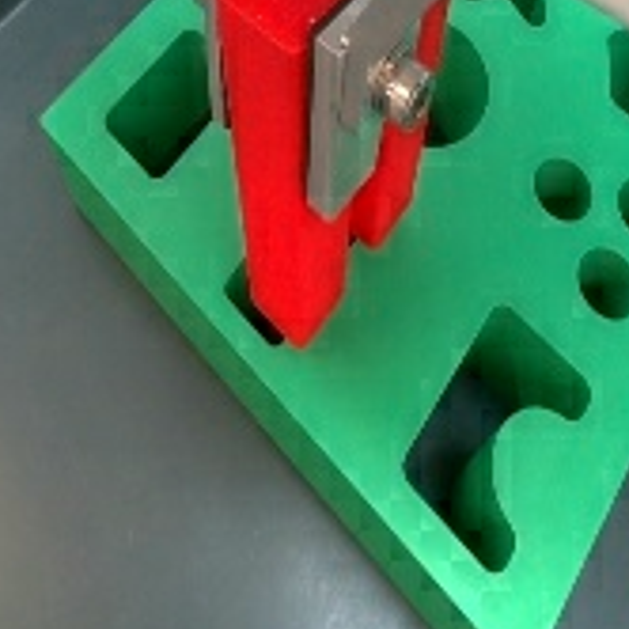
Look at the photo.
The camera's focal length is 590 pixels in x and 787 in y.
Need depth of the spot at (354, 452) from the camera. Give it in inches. Estimated at 7.8 in.
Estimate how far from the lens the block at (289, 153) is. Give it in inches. I'd say 5.2 in.
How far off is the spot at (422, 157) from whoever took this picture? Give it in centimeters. It's about 23.4 cm away.
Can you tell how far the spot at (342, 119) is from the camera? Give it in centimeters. I'd estimate 11.8 cm.
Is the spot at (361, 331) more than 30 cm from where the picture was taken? no
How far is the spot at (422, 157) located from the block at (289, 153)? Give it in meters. Around 0.114 m, point to point.
